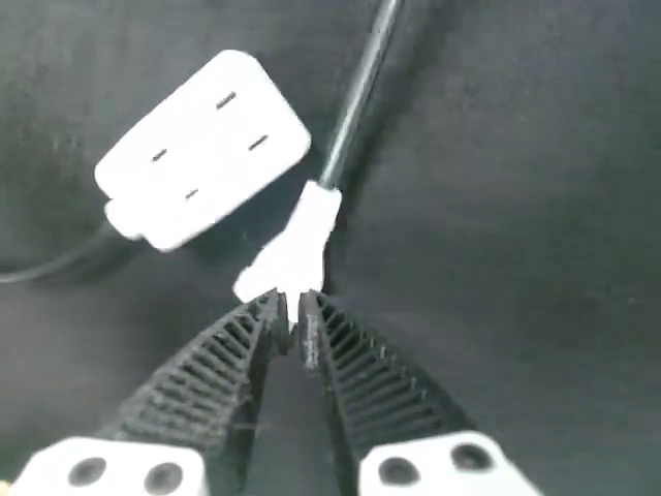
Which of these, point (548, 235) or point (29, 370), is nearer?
point (548, 235)

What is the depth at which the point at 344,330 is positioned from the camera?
0.363ft

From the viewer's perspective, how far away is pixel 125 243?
0.466 ft

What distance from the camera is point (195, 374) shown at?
95mm

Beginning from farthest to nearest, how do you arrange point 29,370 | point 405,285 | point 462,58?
1. point 29,370
2. point 405,285
3. point 462,58

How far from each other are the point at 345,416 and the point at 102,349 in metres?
0.10

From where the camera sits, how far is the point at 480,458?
0.08m

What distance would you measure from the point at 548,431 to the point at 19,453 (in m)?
0.19

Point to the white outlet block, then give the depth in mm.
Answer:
(202, 150), 113 mm

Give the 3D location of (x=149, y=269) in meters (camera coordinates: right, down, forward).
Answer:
(-0.054, 0.009, 0.144)

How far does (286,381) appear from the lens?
0.15 meters

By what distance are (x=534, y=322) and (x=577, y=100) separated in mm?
62

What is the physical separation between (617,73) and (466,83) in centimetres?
3.6

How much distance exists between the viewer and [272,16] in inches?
4.66

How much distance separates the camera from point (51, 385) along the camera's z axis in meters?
0.16

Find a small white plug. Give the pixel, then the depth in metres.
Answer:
(297, 242), 0.123 metres

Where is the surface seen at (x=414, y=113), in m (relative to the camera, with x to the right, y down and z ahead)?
(0.023, -0.033, 0.122)

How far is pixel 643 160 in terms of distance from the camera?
0.394 ft

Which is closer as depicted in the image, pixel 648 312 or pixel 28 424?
pixel 648 312
